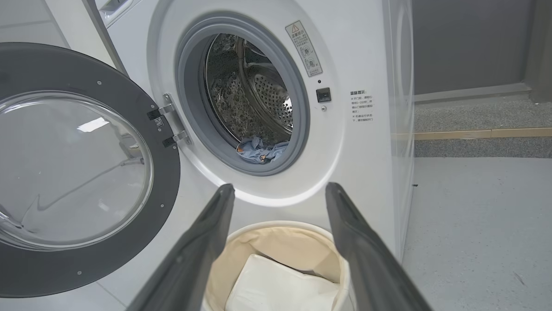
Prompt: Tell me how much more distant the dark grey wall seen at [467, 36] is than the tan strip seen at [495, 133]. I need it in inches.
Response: Approx. 5.4 inches

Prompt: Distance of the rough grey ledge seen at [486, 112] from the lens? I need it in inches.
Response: Approx. 34.3 inches

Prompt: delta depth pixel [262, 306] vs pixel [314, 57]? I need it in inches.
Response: Approx. 5.7 inches

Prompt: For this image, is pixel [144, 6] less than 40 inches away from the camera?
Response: Yes

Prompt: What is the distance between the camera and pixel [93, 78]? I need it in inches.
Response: Approx. 17.2 inches

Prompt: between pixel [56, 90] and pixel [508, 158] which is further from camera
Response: Pixel [508, 158]

